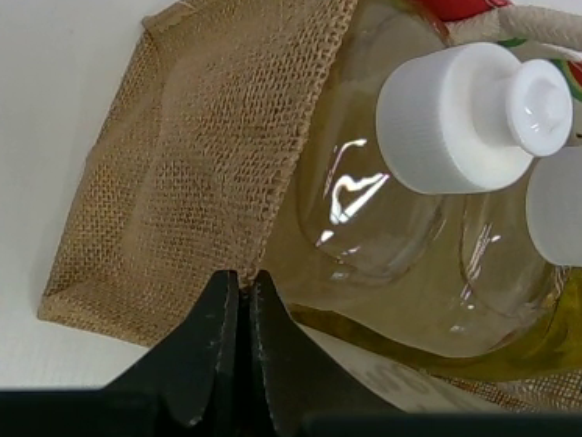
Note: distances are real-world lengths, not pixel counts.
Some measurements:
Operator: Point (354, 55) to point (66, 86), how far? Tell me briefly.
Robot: Roughly 15 cm.
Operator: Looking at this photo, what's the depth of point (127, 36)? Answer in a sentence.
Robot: The camera is 26 cm from point (127, 36).
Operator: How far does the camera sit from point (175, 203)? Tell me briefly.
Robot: Depth: 17 cm.
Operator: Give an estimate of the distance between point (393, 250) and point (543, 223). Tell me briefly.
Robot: Estimated: 4 cm.
